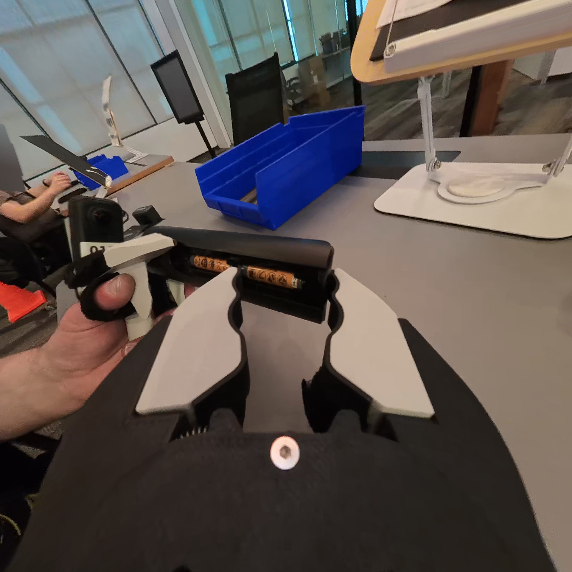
depth of the spot at 145,111 = 414.7 centimetres
which farther the spot at 567,528 vs the spot at 117,311 = the spot at 117,311
the spot at 432,169-to-spot at 1,255 depth gap = 113.9 centimetres
the spot at 440,406 depth from viewpoint = 6.2 centimetres
dist the spot at 145,111 to the spot at 432,169 = 541.1 centimetres
the spot at 32,62 z-depth = 320.2 centimetres
